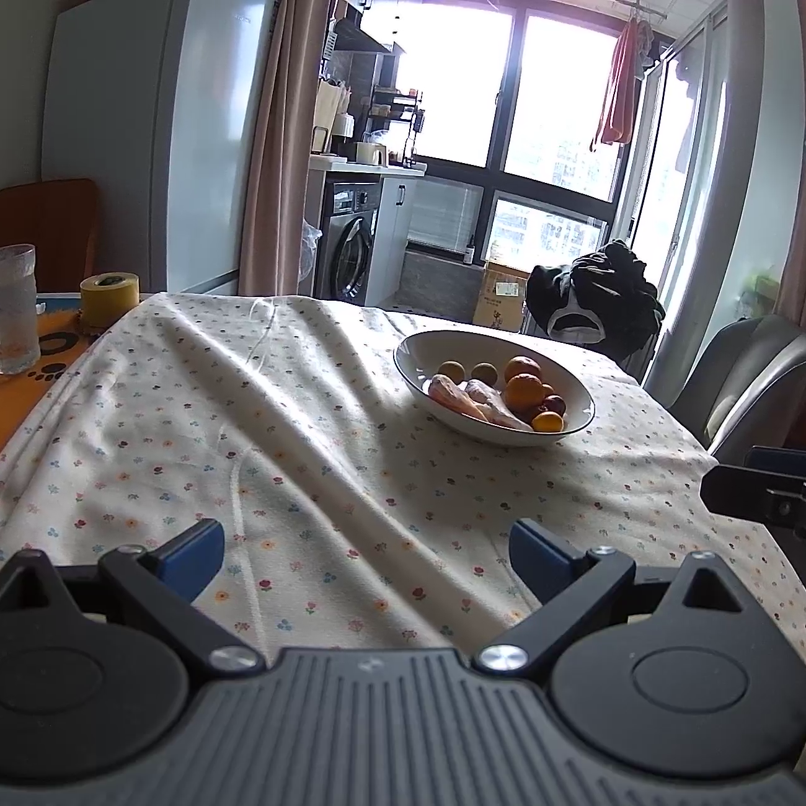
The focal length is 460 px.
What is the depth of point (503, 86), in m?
2.235
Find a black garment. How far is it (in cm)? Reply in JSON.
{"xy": [609, 286], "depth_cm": 121.4}
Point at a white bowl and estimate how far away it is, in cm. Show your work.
Position in the image: (420, 354)
Edge pixels: (395, 347), (583, 428)
Span in pixels = sqrt((583 - 395)^2 + (428 - 347)^2) = 205 px
True span ≈ 20.2 cm
Depth = focal length * true span / span in pixels = 460 * 20.2 / 205 = 45.3 cm
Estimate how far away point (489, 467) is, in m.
0.374
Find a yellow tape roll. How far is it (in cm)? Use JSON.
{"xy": [110, 295], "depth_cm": 49.4}
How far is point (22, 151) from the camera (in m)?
0.866
